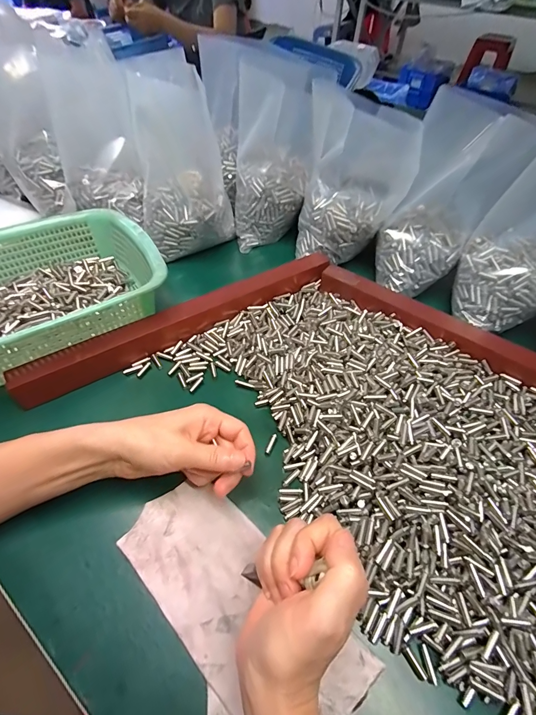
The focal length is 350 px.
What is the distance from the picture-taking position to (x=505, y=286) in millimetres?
390

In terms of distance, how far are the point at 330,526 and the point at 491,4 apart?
291.2 cm

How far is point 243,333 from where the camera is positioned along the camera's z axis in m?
0.412

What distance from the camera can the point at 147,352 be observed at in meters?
0.402

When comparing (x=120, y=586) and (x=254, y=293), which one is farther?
(x=254, y=293)

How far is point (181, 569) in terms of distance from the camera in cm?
26.7

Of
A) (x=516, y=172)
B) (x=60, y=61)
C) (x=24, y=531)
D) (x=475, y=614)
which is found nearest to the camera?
(x=475, y=614)

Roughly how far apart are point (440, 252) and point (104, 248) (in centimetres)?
45.4

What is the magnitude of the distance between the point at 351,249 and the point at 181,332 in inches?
10.49

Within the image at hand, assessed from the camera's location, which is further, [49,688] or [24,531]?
[49,688]

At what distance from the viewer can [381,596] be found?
0.256 m

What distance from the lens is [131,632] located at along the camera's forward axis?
243mm

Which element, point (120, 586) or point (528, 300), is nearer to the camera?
point (120, 586)

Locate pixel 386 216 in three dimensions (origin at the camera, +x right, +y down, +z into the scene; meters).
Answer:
(0.154, -0.183, 0.449)

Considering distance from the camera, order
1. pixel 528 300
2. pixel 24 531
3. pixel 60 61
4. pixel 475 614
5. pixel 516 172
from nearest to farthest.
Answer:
pixel 475 614
pixel 24 531
pixel 516 172
pixel 528 300
pixel 60 61

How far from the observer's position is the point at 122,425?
0.272 m

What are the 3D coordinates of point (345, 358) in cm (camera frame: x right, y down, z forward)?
(8.4, 0.1, 37.5)

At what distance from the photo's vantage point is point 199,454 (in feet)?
0.870

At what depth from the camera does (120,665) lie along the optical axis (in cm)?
23.2

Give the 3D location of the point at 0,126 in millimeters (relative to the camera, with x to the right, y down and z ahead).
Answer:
(-432, -372, 558)

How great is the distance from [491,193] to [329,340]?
235mm

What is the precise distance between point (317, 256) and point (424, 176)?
157 millimetres

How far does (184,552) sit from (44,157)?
0.619 metres
